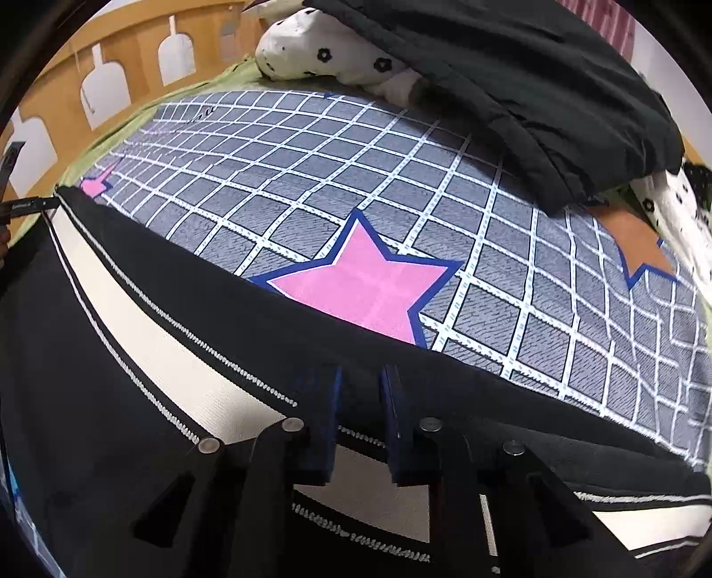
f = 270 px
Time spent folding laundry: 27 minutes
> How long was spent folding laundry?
27 minutes
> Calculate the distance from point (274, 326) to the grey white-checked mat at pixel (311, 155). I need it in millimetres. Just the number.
179
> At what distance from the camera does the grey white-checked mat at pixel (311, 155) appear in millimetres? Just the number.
229
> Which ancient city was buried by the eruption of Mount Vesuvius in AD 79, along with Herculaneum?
Pompeii
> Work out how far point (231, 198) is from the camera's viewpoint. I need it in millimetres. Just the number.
194
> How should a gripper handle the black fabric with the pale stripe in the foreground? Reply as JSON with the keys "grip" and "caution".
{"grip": "Pinch a fold of the fabric between the jaws and lift slowly", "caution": "Avoid also catching the cloth underneath"}
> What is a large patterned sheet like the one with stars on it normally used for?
Covering a bed
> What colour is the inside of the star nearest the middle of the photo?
The inside of the star is pink.
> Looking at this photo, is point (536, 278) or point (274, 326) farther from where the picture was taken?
point (536, 278)
